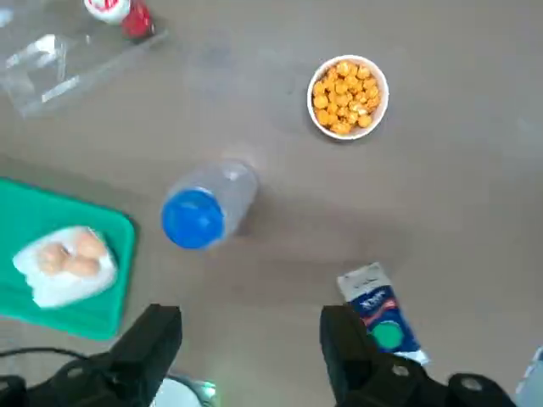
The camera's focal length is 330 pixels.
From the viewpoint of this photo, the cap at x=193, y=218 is 336 millimetres away.
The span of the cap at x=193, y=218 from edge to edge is 65 millimetres.
